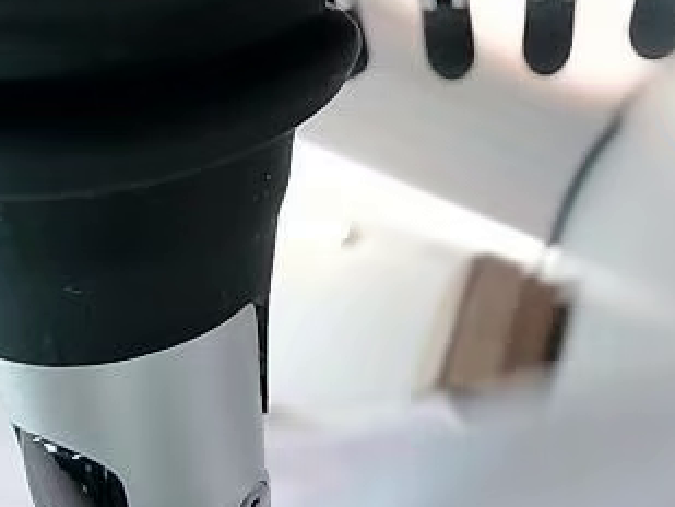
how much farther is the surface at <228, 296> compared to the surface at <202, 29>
2.9 centimetres.
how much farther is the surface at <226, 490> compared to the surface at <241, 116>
11.5 centimetres.
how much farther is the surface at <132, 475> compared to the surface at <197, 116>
4.4 centimetres.
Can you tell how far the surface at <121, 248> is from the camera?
8.1 centimetres.
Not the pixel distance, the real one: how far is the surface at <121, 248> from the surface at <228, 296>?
1.6 centimetres.
